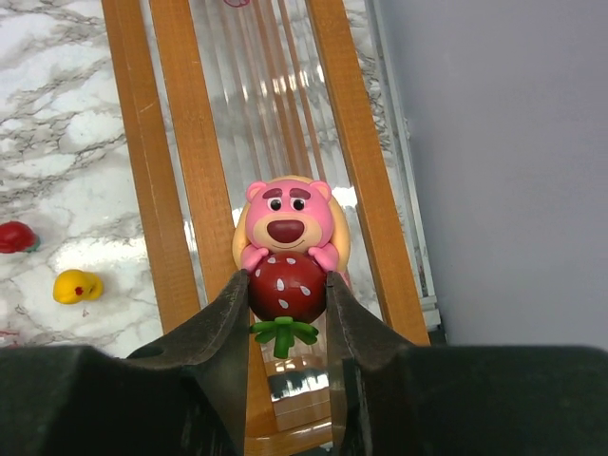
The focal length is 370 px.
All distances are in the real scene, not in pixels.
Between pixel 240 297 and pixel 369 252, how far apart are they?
0.322 feet

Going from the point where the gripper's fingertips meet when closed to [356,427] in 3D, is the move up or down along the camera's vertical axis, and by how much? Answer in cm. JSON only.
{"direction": "down", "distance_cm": 1.6}

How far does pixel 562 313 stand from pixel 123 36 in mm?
468

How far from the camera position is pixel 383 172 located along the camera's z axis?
0.655 ft

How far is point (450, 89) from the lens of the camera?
0.463 metres

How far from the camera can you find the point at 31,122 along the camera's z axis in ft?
1.474

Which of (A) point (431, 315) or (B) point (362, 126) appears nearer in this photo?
(B) point (362, 126)

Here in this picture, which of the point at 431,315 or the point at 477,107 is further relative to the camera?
the point at 431,315

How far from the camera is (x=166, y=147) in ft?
1.038

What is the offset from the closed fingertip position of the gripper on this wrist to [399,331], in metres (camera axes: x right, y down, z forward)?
(0.053, 0.032, 0.040)

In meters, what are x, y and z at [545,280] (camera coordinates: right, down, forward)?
(0.230, 0.049, 0.356)

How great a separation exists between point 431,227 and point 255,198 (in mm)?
435

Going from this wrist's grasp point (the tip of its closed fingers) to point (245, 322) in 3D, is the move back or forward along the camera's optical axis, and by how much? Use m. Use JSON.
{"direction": "back", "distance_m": 0.032}

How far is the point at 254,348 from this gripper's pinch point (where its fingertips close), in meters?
0.047

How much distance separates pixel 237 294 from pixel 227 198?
80 millimetres

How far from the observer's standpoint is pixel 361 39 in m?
0.540

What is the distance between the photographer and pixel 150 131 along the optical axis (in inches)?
12.46

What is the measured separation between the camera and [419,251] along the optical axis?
53.3 centimetres

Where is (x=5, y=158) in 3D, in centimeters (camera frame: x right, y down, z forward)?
(-35.9, -8.6, 43.9)

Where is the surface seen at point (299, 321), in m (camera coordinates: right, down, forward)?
(-0.002, 0.033, 0.133)

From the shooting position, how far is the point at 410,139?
565 mm

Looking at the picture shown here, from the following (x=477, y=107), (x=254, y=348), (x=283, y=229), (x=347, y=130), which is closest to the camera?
(x=283, y=229)

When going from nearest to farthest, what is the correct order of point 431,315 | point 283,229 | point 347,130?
point 283,229 < point 347,130 < point 431,315

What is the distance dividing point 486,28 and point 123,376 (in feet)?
1.539

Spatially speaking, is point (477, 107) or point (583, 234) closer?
point (583, 234)

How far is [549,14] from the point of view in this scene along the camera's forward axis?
31.8 centimetres
